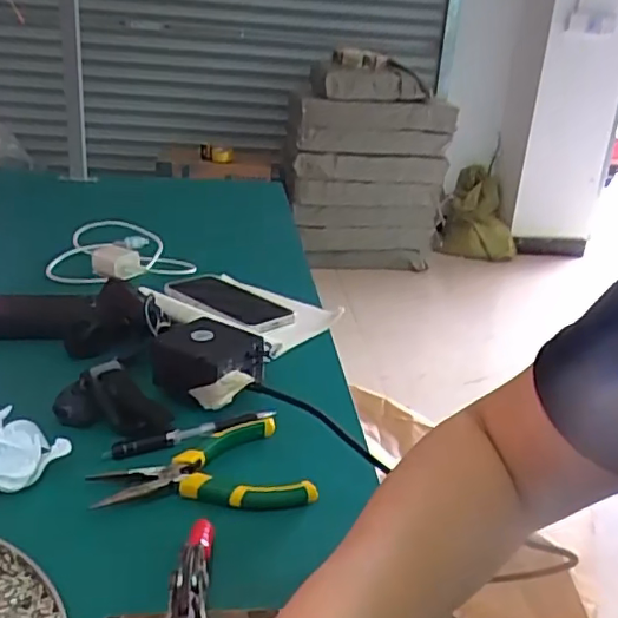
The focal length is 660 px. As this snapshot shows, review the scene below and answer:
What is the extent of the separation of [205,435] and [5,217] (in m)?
1.025

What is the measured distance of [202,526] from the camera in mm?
427

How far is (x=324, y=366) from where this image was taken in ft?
2.412

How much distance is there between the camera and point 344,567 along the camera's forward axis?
279 mm

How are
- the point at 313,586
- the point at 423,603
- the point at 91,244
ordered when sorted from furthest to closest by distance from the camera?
1. the point at 91,244
2. the point at 423,603
3. the point at 313,586

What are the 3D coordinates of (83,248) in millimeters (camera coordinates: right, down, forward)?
(-325, -87, 947)

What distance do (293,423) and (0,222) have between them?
103.8 centimetres

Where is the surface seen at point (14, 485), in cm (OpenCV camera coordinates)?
(-20.4, 12.3, 45.8)

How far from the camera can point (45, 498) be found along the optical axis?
45.9 cm

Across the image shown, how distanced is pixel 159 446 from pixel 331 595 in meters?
0.292

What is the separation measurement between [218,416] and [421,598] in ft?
0.967

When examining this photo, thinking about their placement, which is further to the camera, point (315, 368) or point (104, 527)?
point (315, 368)

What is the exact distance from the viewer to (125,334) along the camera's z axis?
2.173 ft

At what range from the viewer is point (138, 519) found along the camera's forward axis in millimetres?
452

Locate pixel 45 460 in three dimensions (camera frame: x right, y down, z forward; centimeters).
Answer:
(-18.8, 10.8, 47.1)

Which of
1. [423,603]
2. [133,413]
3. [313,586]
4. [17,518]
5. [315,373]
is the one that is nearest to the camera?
[313,586]

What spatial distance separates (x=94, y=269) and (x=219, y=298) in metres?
0.191

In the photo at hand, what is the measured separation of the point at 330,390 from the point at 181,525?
0.306 meters

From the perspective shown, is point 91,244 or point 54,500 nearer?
point 54,500

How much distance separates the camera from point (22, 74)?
774 mm

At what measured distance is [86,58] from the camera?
28.86 inches

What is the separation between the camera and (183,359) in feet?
1.849

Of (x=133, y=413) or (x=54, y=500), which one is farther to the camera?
(x=133, y=413)
